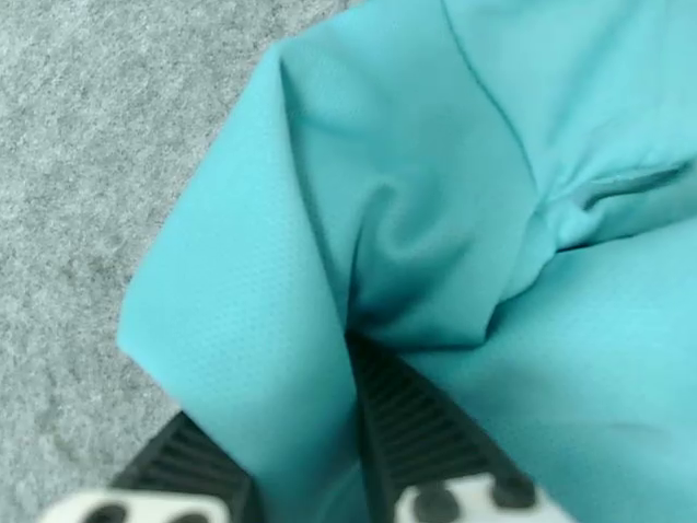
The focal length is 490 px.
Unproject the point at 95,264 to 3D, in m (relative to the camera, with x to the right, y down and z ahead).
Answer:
(-0.096, 0.001, 0.188)

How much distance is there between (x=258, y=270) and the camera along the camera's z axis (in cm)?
9.5

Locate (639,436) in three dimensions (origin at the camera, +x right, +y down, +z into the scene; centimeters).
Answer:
(6.8, 4.1, 11.6)

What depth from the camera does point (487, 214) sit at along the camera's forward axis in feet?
0.423

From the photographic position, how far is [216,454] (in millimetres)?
88

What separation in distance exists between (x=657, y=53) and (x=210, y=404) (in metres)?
0.135

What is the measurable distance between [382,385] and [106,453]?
115mm

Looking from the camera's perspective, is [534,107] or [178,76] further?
[178,76]

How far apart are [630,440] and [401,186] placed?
8.1cm

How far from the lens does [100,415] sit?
17.2cm

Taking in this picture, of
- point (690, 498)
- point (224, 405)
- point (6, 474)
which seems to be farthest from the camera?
point (6, 474)

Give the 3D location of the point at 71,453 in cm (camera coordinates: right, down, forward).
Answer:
(-9.7, 6.7, 17.2)

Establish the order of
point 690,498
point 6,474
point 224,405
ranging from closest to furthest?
point 224,405 < point 690,498 < point 6,474

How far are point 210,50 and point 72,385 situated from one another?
0.448ft

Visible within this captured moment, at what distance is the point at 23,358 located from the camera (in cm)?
18.8

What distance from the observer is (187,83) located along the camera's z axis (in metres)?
0.195

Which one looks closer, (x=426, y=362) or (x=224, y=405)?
(x=224, y=405)

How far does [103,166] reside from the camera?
0.198 metres

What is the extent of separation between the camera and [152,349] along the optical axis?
3.69 inches

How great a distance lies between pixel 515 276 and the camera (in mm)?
130

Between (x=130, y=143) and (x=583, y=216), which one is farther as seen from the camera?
(x=130, y=143)

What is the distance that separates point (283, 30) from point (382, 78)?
0.080 m

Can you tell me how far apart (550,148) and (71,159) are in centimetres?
18.2
